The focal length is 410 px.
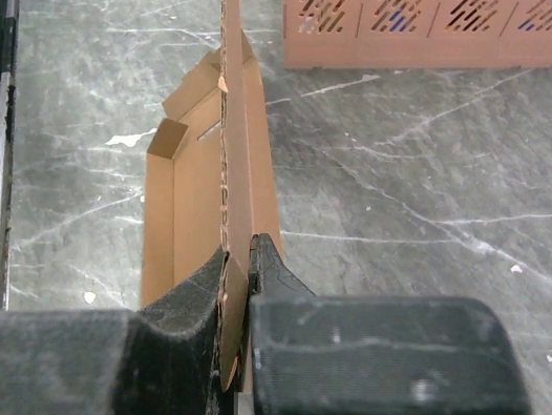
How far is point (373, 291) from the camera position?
1.213 ft

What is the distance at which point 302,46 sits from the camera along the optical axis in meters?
0.47

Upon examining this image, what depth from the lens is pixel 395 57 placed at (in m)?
0.48

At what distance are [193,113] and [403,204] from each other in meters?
0.22

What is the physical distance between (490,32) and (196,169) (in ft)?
1.18

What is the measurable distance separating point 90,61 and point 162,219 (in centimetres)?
28.3

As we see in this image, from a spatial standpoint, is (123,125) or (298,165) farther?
(123,125)

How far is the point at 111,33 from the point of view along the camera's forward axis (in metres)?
0.54

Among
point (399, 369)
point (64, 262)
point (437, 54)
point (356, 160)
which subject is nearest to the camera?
point (399, 369)

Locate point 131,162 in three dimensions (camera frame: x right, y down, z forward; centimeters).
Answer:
(-15.5, -4.9, 43.9)

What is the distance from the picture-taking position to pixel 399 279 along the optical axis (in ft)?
1.23

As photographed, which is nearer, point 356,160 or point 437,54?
point 356,160

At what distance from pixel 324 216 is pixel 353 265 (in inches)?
2.15

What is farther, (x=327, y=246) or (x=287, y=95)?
(x=287, y=95)

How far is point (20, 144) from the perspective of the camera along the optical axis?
17.85 inches

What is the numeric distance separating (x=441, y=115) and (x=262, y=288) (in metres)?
0.43

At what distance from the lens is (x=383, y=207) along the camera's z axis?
1.343 feet

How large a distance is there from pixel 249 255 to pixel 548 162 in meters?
0.43

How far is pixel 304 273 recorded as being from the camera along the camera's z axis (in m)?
0.38

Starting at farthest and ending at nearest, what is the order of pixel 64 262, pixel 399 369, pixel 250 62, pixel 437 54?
pixel 437 54, pixel 64 262, pixel 250 62, pixel 399 369

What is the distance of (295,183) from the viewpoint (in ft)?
1.39

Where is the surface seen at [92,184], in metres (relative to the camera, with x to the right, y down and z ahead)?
(-0.192, -0.024, 0.426)

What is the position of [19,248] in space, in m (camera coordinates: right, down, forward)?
(-0.248, 0.040, 0.393)
